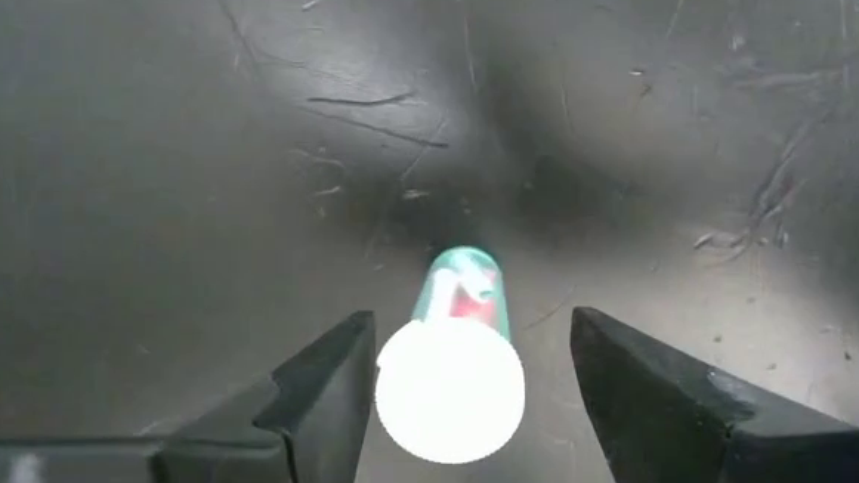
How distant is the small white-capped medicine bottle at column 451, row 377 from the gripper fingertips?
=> 0.019 meters.
